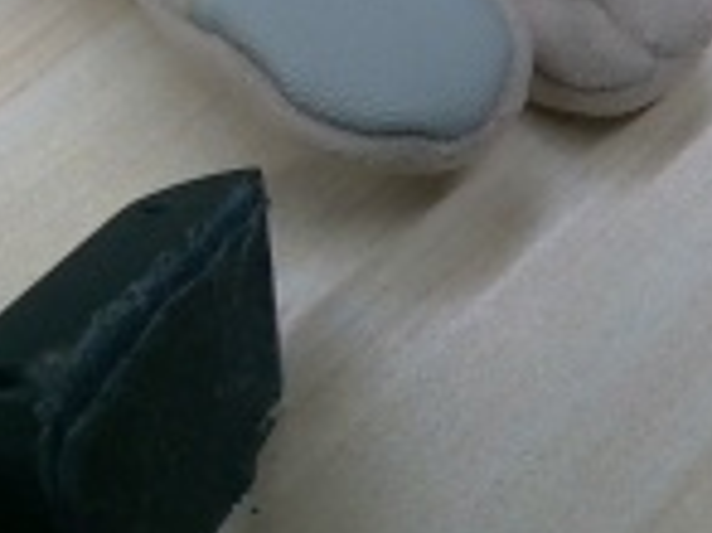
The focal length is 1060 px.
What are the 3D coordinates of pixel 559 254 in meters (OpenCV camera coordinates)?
(0.022, -0.001, 0.111)

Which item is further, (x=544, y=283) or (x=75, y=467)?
(x=544, y=283)

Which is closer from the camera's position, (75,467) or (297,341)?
(75,467)

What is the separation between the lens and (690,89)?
0.375 ft

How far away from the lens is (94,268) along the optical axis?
0.256 feet

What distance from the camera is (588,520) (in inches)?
3.94

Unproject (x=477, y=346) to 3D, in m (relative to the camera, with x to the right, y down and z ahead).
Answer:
(0.013, 0.008, 0.109)

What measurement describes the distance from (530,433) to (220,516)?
33mm

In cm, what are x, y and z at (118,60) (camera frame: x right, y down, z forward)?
(-2.7, -2.4, 13.0)

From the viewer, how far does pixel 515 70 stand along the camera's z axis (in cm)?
10.2

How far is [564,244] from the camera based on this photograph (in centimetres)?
11.1

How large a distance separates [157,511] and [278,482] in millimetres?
32

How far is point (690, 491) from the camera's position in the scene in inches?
3.89

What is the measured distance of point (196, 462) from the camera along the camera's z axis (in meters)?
0.08

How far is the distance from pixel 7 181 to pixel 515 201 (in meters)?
0.06

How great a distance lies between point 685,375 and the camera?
0.338 feet

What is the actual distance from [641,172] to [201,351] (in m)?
0.05

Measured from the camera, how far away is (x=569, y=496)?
0.333 ft

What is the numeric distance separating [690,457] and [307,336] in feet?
0.13
